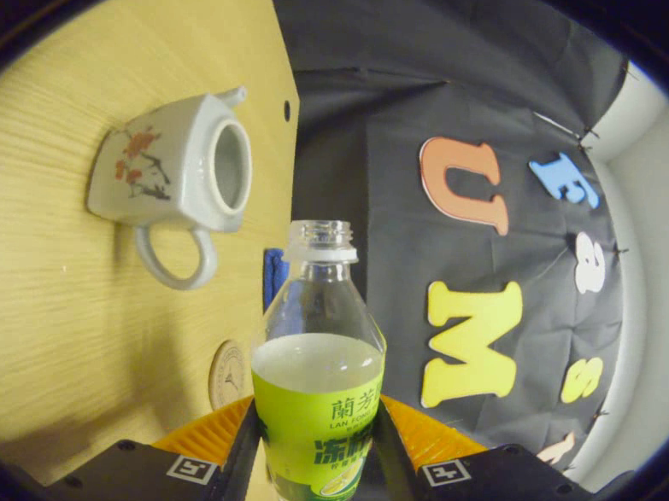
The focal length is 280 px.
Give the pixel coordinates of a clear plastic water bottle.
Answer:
[319, 366]

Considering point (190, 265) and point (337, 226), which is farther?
point (190, 265)

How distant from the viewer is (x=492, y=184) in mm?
764

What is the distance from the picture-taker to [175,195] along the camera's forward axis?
0.292 ft

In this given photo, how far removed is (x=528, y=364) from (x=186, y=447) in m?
0.904

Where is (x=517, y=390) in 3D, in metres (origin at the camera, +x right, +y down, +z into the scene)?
(0.564, 0.455, 0.587)

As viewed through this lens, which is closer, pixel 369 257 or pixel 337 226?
pixel 337 226

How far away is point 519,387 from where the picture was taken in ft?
1.935

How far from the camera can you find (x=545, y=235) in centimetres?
74.2

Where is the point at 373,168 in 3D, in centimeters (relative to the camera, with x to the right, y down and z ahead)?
(11.0, -26.2, 73.6)

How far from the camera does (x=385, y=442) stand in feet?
0.295

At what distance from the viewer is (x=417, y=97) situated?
83.3 cm

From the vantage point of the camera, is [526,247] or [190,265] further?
[526,247]

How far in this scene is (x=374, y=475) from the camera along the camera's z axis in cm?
50.3

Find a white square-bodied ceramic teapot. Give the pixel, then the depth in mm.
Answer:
(170, 167), 88 mm

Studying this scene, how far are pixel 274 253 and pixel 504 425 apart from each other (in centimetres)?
85.9

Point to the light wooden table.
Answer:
(55,323)

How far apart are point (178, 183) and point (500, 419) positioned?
93.3 cm

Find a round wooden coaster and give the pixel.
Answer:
[227, 375]

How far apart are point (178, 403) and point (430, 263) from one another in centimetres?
64.8

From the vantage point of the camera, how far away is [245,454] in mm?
77
